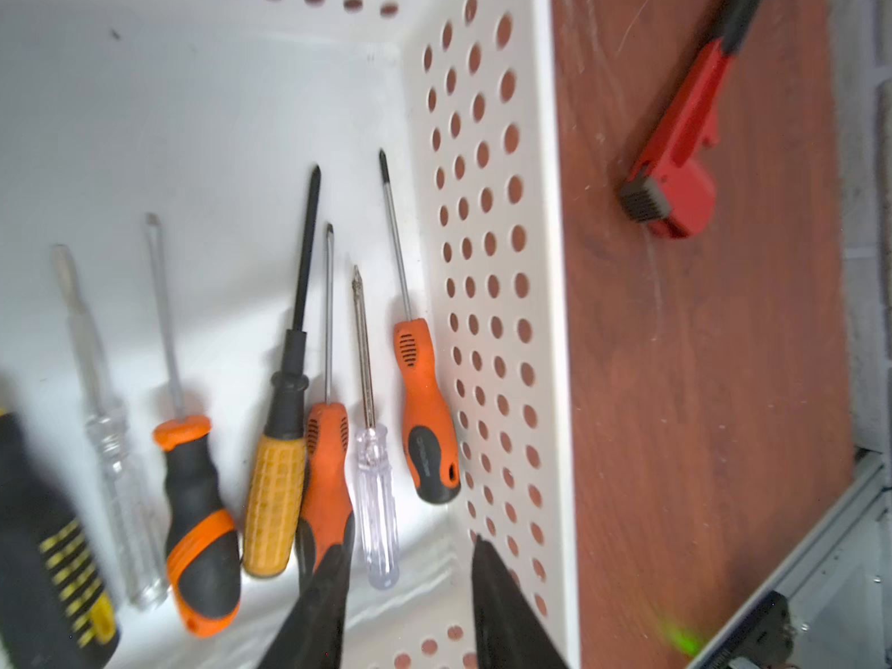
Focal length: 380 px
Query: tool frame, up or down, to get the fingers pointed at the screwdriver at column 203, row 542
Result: down
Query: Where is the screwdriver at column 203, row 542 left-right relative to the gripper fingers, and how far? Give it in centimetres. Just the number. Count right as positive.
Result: -8.0
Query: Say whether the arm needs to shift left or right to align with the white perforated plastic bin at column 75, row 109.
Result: left
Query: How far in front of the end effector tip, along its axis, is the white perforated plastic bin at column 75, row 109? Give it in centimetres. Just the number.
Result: 9.2
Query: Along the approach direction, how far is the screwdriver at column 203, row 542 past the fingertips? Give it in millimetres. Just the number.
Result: 37
